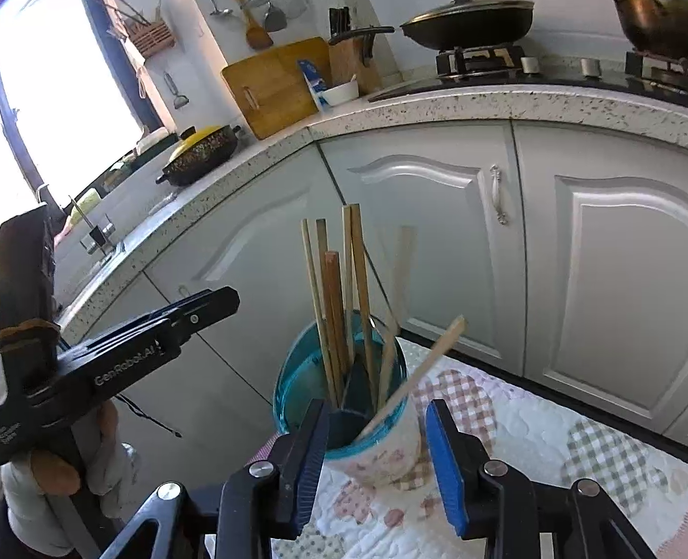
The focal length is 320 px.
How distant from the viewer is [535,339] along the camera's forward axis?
610mm

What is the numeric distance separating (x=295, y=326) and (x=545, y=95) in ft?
2.35

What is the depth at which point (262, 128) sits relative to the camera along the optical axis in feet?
2.86

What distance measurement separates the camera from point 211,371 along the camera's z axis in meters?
0.64

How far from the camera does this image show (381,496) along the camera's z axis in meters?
0.26

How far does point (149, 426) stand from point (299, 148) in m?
0.70

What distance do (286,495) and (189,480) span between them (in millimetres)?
802

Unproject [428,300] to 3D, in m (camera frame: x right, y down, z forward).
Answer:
(0.229, 0.055, 0.832)

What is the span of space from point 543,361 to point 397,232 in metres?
0.47

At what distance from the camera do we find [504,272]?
0.56m

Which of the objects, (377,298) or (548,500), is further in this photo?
(377,298)

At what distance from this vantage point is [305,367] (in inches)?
11.40

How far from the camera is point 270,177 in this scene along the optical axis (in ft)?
2.12

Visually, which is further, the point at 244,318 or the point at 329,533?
the point at 244,318

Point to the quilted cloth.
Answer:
(600,478)

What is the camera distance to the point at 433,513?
22.7cm

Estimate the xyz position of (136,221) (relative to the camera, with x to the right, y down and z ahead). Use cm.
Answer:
(-70.9, -22.4, 90.2)

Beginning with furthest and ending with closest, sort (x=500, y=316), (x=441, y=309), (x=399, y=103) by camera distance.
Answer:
(x=441, y=309) → (x=500, y=316) → (x=399, y=103)
